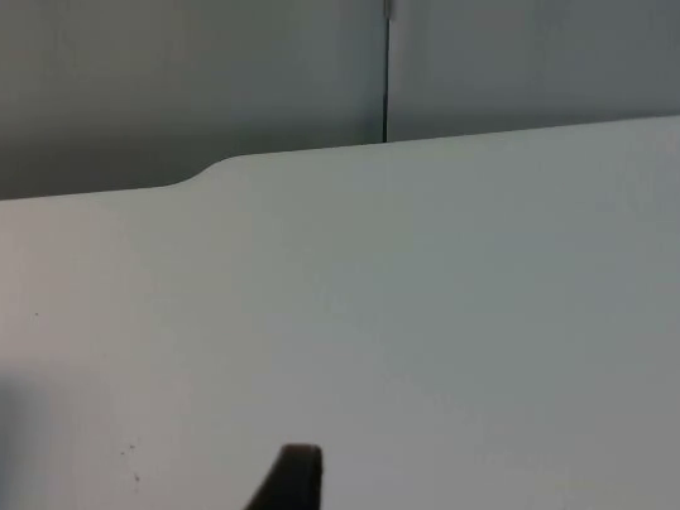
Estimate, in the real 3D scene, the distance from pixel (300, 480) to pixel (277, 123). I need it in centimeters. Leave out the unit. 56.7
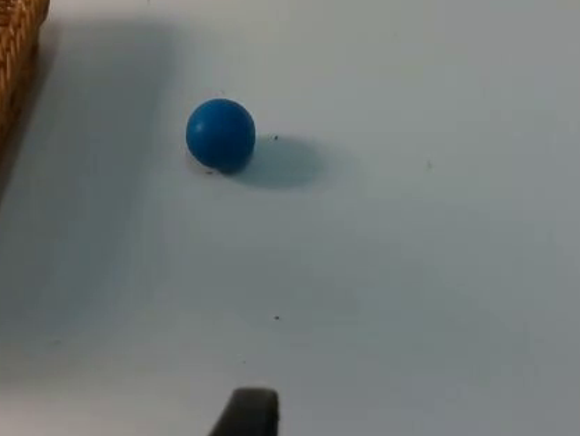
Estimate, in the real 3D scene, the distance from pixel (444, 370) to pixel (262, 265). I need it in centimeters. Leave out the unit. 11.8
